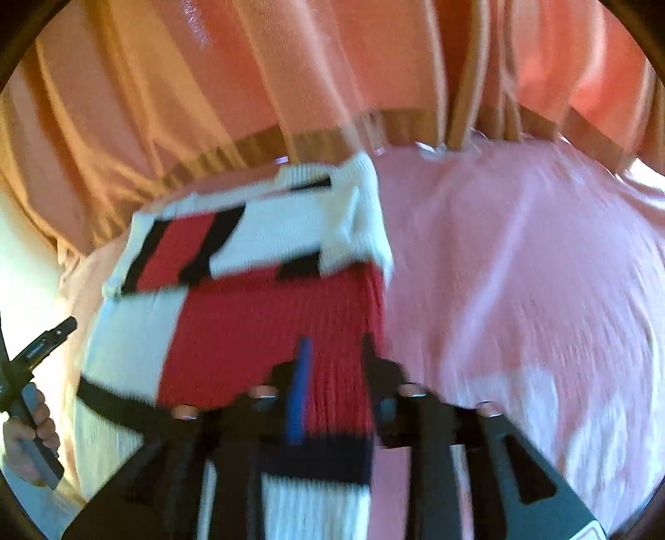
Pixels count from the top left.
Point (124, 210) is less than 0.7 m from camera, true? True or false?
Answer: true
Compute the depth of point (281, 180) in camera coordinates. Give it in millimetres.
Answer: around 355 mm
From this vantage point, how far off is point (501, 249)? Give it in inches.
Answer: around 8.9 in
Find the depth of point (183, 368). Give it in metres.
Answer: around 0.227 m
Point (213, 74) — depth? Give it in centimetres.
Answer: around 24.3 cm
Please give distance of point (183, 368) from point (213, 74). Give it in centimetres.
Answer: around 37.7 cm
